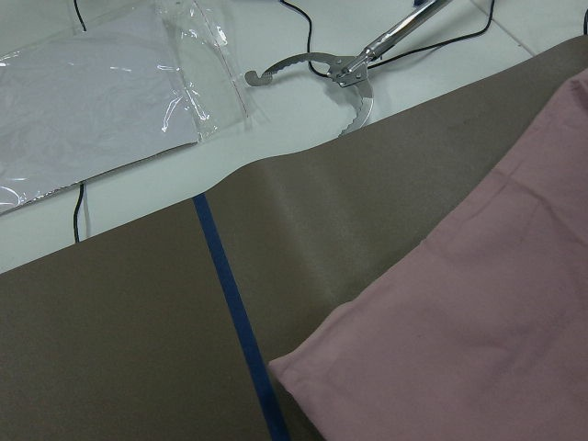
1. does the spot at (x=498, y=197) sit further than 600 millimeters away from the lens
No.
2. Please compare the spot at (x=319, y=98) and the spot at (x=242, y=419) and say which is nearer to the camera.
The spot at (x=242, y=419).
3. At what distance from the camera does the spot at (x=572, y=414) appear (millimetres)? Roughly is fine.
Roughly 228 millimeters.
4. How far from the camera would you say the spot at (x=506, y=357) is (millimetres)? Roughly is fine.
Roughly 247 millimeters.
